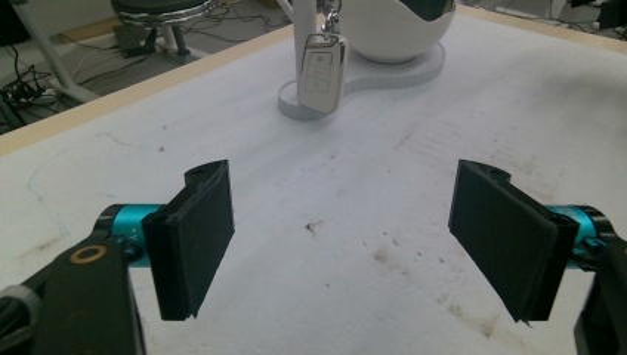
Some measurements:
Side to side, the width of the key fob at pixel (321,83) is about 37 mm.
